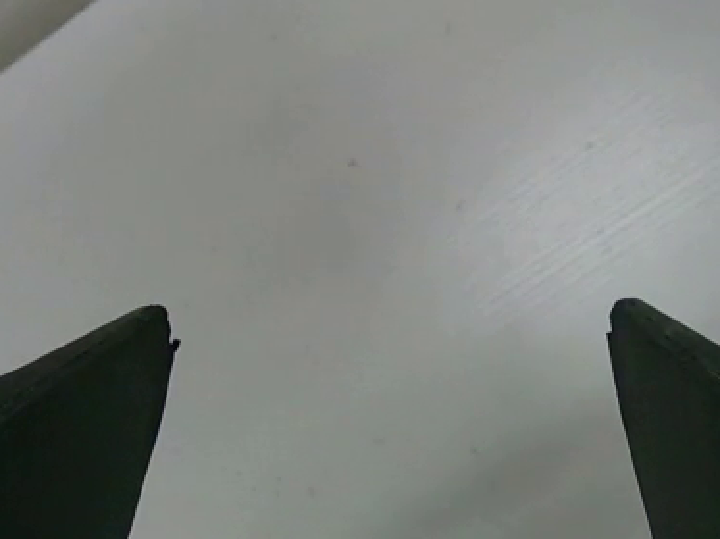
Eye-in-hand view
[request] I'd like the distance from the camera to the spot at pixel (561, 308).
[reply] 35.6 cm
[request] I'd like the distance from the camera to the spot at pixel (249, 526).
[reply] 39.7 cm
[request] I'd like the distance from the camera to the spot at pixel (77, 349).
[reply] 12.2 cm
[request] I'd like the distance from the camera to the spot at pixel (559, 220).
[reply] 35.8 cm
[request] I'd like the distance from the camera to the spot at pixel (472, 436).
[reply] 36.5 cm
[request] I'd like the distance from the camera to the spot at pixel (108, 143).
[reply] 43.4 cm
